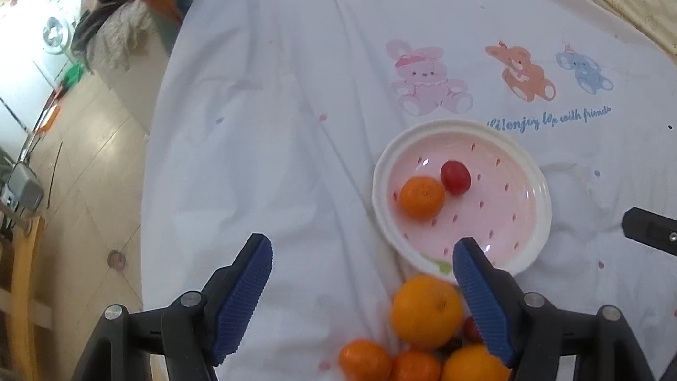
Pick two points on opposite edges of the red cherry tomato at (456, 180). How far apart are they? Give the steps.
True span ≈ 4.0 cm
Opposite edges: (446, 161), (464, 193)
Apparent span = √((464 - 446)² + (193 - 161)²) = 37 px
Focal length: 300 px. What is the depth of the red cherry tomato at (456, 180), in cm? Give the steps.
Distance from the camera = focal length × true span / apparent span = 300 × 4.0 / 37 = 32.4 cm
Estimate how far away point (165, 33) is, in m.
0.367
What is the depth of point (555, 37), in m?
0.471
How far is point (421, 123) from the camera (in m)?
0.338
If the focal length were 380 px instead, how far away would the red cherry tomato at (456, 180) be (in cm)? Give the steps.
Distance from the camera = focal length × true span / apparent span = 380 × 4.0 / 37 = 41.1 cm
